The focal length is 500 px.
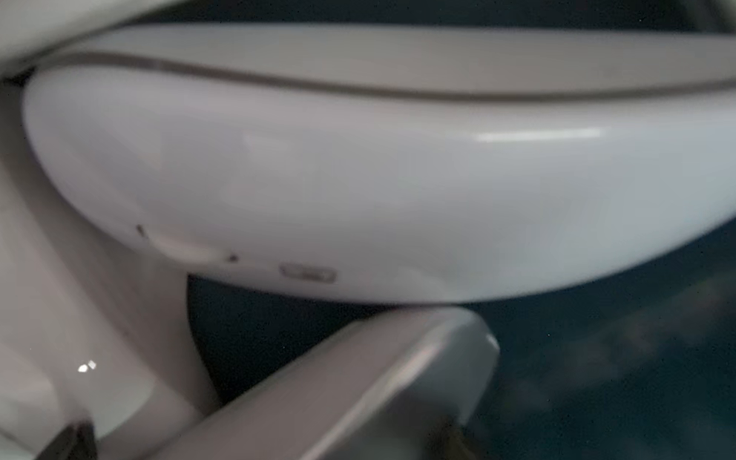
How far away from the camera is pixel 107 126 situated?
2.26 inches

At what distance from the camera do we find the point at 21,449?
0.281 feet

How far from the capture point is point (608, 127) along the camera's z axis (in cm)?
6.1

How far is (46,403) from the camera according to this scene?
0.272 ft

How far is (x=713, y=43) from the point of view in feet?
0.220

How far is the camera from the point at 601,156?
0.207 ft
